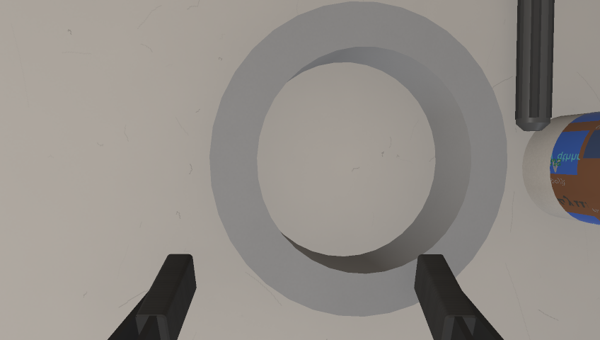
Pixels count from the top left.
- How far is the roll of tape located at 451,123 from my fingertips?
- 7.6 cm
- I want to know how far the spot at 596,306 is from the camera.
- 18.9 cm
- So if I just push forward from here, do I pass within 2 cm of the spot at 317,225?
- yes
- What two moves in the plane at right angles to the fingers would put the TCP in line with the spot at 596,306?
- right by 13.4 cm, then down by 4.4 cm
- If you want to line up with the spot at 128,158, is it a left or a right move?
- left
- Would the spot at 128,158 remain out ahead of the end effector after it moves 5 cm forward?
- no
